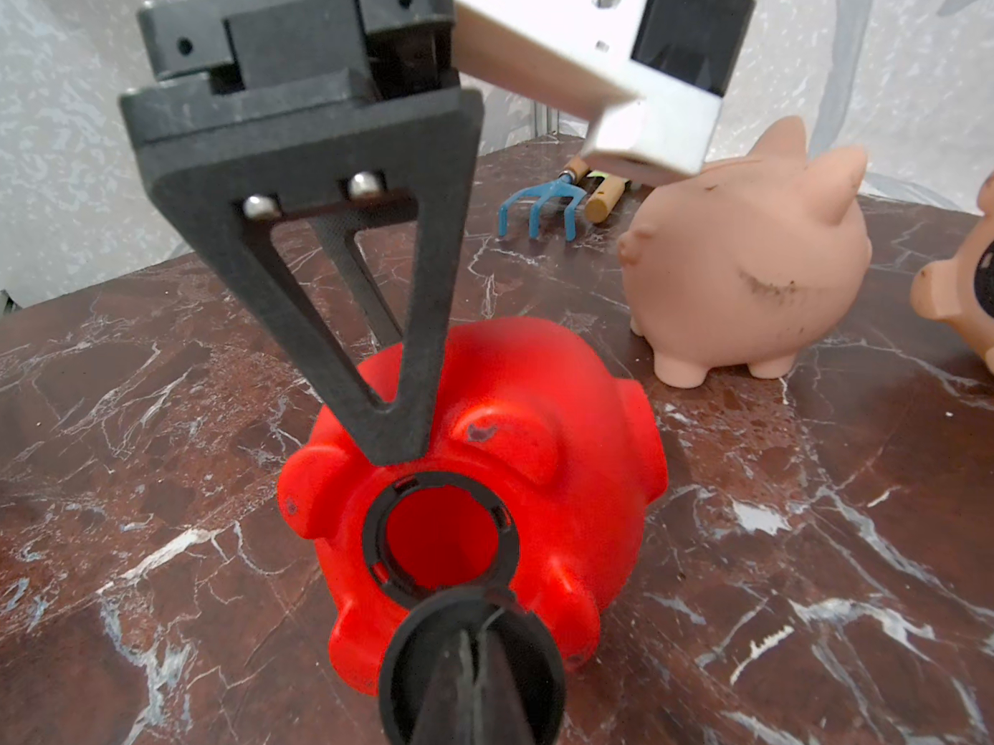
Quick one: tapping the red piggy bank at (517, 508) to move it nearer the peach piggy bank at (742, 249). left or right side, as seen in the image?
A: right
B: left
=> B
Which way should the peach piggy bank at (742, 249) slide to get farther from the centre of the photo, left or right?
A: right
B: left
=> A
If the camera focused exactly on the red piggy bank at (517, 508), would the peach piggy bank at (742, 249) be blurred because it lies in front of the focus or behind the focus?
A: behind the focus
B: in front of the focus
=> A
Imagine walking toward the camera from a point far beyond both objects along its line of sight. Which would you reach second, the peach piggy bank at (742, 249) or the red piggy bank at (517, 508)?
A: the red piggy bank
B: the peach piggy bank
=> A
